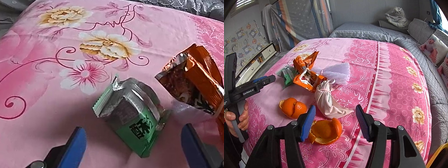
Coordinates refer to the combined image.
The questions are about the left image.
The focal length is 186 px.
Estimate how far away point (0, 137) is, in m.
0.152
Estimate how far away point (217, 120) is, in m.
0.181
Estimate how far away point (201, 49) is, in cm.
22.2
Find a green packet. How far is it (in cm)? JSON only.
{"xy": [133, 115], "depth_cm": 17.0}
